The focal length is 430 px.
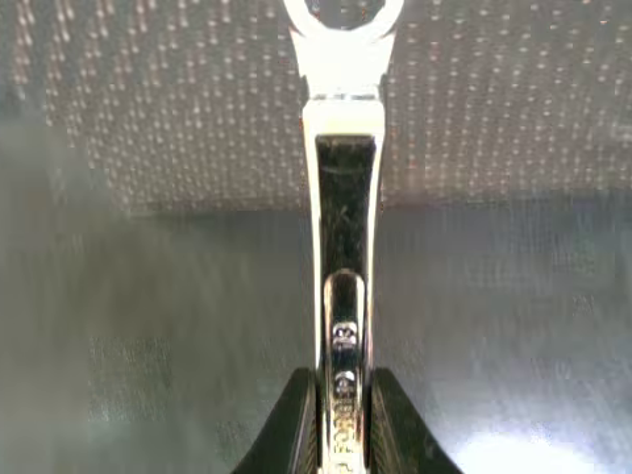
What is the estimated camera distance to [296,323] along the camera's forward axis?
0.366 meters

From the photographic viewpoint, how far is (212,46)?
266mm

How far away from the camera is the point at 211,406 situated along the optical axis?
1.163ft

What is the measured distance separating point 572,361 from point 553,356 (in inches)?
0.52

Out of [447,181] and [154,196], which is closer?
[447,181]

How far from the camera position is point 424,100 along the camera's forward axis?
28.9 centimetres

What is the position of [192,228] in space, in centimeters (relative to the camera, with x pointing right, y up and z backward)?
(-11.8, 0.8, -41.7)

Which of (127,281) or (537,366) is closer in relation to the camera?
(537,366)

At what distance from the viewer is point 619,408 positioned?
298 mm

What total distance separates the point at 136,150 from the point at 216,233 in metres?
0.101

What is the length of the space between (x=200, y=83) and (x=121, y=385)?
263mm

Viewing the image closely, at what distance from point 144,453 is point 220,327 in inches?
4.57

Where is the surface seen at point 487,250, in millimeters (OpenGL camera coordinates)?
(146, -12, -356)

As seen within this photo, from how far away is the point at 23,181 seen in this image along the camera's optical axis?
0.475m

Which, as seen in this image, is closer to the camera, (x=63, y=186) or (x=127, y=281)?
(x=127, y=281)

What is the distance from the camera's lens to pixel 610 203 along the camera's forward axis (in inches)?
13.76

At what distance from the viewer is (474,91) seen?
0.276 meters
